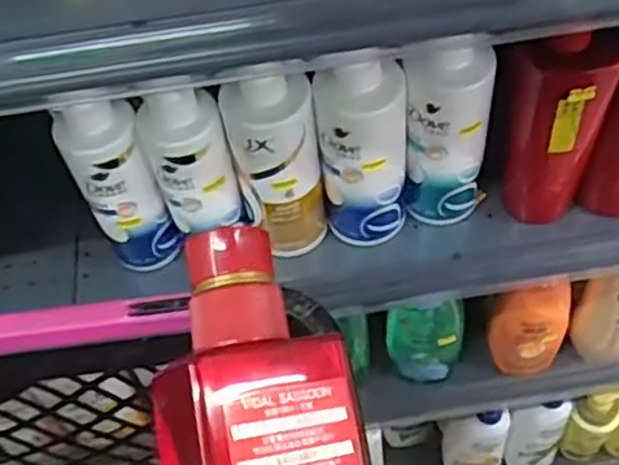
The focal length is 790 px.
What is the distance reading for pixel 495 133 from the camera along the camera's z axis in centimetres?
70.9

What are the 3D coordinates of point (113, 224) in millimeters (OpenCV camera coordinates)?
(-173, -7, 707)

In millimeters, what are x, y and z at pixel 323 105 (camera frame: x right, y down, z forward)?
(12, -103, 641)

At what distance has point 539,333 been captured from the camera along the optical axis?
36.92 inches

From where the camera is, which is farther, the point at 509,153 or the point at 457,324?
the point at 457,324

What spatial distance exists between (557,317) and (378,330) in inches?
8.48

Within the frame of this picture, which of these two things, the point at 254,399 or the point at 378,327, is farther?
the point at 378,327

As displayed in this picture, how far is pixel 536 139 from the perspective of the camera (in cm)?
67.1

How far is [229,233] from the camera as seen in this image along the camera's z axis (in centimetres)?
29.8

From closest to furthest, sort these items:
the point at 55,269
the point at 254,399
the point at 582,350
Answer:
1. the point at 254,399
2. the point at 55,269
3. the point at 582,350

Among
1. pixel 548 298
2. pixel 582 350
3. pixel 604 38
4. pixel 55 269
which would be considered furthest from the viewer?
pixel 582 350

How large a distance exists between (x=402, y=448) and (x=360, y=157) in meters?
0.732

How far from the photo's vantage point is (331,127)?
64.3cm

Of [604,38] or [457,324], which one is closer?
[604,38]

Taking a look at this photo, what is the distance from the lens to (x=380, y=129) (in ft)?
2.130

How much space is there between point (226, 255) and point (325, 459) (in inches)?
3.25

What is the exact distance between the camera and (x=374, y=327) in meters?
0.951

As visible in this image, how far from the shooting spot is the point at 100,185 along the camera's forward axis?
25.92 inches

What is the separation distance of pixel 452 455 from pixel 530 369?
10.54 inches

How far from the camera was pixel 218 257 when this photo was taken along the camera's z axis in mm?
295

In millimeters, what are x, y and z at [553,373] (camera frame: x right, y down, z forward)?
(331, 191, 1059)

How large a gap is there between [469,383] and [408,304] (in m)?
0.216

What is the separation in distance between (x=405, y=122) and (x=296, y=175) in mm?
104
